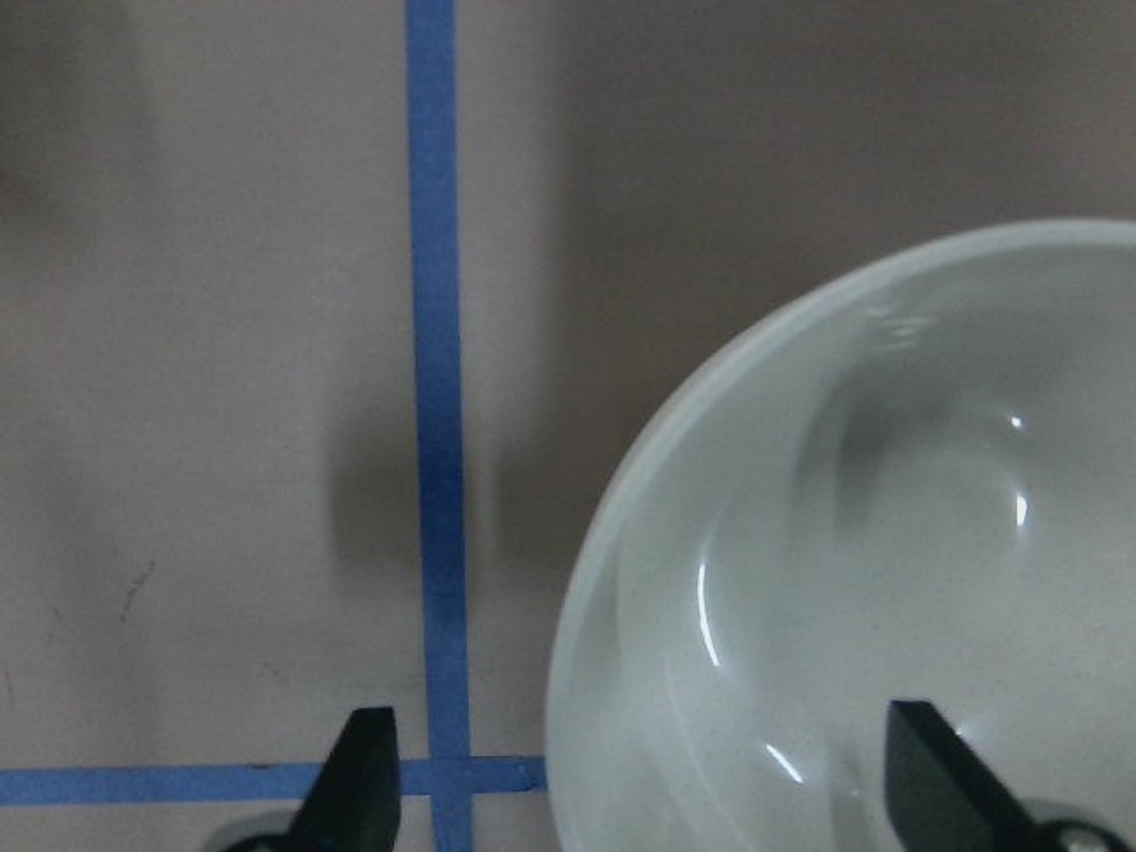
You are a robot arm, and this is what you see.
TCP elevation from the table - 3.8 cm.
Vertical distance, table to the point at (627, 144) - 0.0 cm.
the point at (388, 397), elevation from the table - 0.0 cm.
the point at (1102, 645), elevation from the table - 1.9 cm.
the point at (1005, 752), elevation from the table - 2.0 cm.
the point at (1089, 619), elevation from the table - 1.7 cm.
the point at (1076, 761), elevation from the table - 2.4 cm.
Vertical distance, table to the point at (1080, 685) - 2.0 cm.
